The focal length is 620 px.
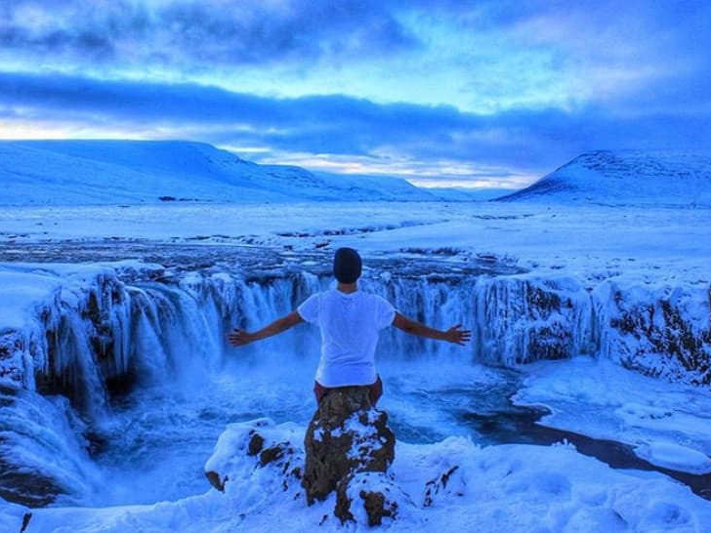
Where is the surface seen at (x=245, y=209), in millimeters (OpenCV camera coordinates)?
(-10136, -5264, 56461)

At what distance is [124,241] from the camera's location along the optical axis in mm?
23062

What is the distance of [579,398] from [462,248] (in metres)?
10.2

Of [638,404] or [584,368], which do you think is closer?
[638,404]

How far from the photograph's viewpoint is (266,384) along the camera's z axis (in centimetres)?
1237

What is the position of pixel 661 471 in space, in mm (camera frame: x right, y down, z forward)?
(3869, 2588, 7872)

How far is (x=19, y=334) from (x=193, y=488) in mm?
3019

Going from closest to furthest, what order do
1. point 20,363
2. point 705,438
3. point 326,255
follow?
1. point 20,363
2. point 705,438
3. point 326,255

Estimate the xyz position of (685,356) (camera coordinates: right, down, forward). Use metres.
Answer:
(6.28, 1.72, 11.88)

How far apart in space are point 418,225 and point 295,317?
1207 inches

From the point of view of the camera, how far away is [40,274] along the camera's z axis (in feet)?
34.5

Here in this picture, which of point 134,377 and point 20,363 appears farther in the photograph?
point 134,377

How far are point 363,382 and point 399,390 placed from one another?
7.97 m

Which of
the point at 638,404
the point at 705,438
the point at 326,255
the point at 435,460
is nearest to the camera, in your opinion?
the point at 435,460

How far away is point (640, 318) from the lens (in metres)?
12.6

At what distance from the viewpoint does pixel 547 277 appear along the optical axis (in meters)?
14.0

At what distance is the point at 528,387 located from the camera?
12124 mm

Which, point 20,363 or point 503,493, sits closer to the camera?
point 503,493

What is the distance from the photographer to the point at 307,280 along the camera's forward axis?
1438 cm

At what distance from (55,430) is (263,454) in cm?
405

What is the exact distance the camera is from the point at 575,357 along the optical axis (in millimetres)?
13383

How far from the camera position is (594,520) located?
3.74 metres

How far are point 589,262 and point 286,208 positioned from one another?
45401 mm
